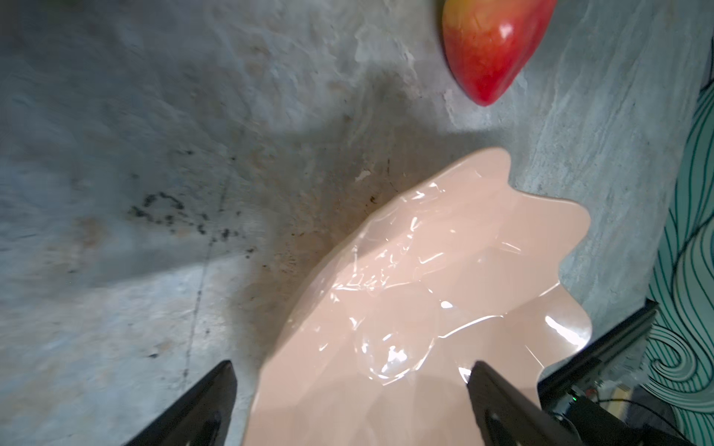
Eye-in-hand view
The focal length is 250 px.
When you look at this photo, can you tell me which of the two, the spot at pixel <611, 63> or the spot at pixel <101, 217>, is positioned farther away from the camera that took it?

The spot at pixel <611, 63> is the farther one.

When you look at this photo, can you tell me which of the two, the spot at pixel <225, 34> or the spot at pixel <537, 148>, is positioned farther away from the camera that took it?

The spot at pixel <537, 148> is the farther one.

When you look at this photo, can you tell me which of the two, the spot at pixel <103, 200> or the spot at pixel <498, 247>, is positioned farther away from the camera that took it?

The spot at pixel <498, 247> is the farther one.

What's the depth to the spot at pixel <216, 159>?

The spot at pixel <216, 159> sits about 124 millimetres away.

